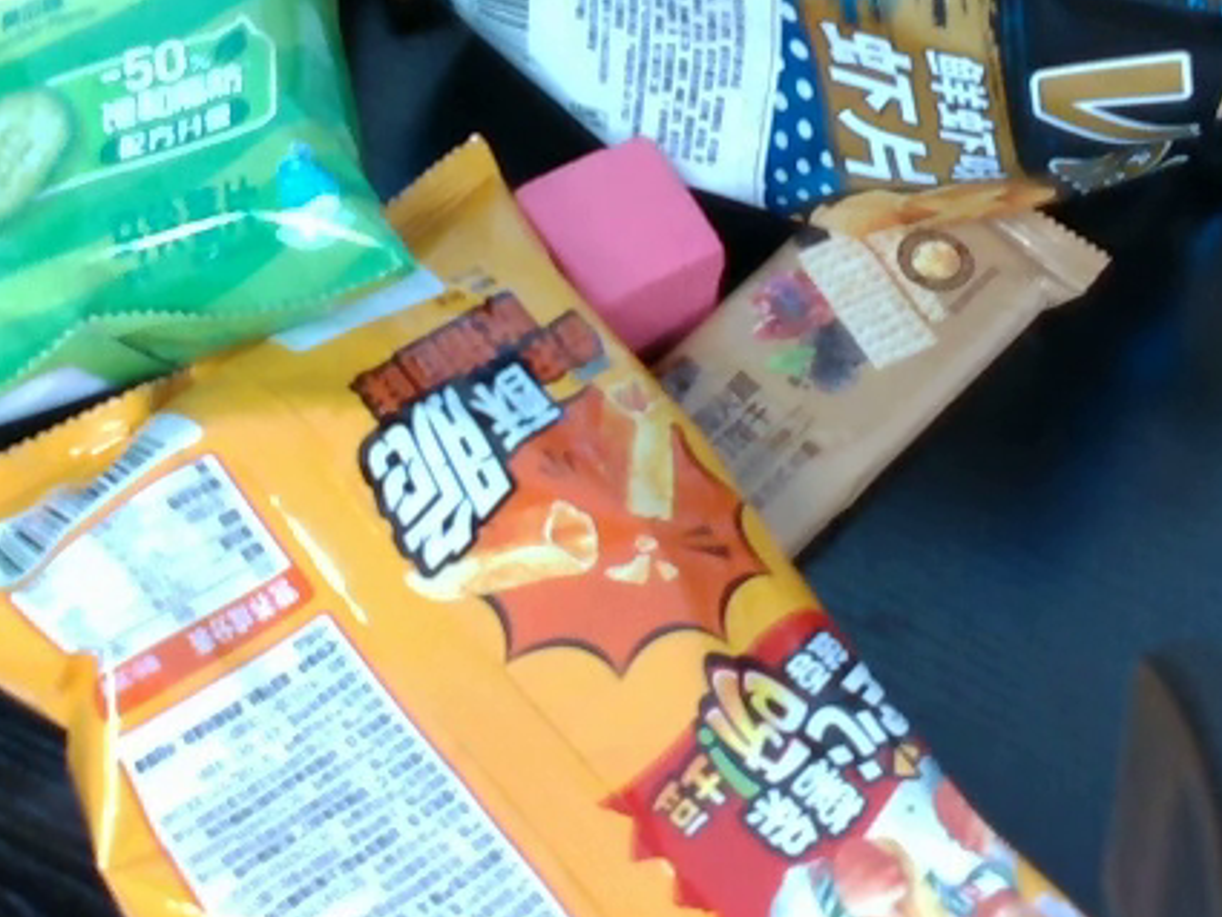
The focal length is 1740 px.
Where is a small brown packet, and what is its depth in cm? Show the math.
Location: (823, 366)
Edge pixels: (793, 236), (947, 404)
Apparent size = √((947 − 793)² + (404 − 236)²) = 228 px
Actual size ≈ 5.4 cm
Distance from the camera = focal length × actual size / apparent size = 1740 × 5.4 / 228 = 41.2 cm
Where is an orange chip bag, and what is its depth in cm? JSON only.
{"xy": [421, 645], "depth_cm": 31.0}
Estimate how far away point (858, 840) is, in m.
0.30
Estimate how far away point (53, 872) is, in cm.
35.3
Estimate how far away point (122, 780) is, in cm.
29.3
